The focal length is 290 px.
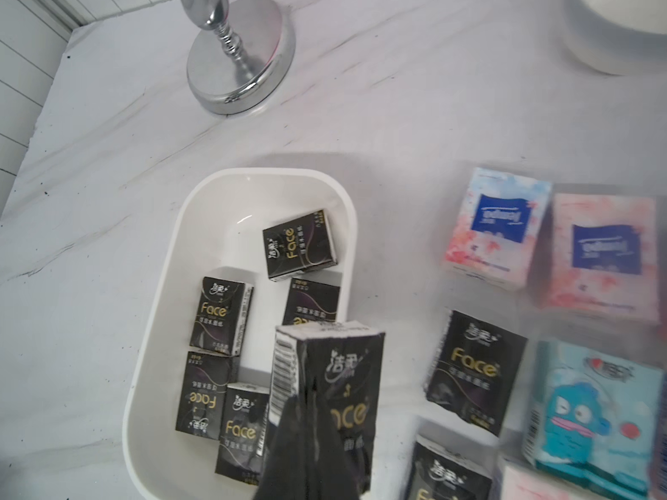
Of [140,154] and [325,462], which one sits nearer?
[325,462]

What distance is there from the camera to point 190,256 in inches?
10.21

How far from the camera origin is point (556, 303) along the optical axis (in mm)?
197

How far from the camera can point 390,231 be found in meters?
0.262

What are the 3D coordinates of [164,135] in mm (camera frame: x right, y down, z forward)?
(-234, -148, 372)

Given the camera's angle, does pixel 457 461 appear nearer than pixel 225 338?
Yes

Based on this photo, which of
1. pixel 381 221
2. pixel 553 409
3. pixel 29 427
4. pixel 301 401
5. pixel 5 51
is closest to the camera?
pixel 301 401

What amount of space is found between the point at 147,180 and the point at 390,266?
329mm

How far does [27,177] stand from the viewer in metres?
0.432

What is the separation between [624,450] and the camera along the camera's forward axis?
0.563ft

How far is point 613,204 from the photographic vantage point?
0.202m

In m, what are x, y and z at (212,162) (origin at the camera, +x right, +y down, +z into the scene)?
(-0.150, -0.101, 0.339)

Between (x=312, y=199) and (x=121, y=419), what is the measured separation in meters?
0.295

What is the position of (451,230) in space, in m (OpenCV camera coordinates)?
(0.097, -0.015, 0.250)

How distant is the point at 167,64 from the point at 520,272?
0.507m

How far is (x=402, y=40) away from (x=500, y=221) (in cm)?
21.4

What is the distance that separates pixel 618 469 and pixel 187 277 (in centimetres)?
31.8

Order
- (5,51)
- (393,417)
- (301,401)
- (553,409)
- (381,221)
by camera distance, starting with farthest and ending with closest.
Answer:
(5,51) → (381,221) → (393,417) → (553,409) → (301,401)

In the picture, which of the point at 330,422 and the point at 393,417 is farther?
the point at 393,417

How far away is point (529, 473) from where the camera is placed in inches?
7.12

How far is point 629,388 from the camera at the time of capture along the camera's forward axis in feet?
0.581

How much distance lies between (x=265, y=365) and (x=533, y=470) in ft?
0.655

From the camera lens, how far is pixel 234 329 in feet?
0.827
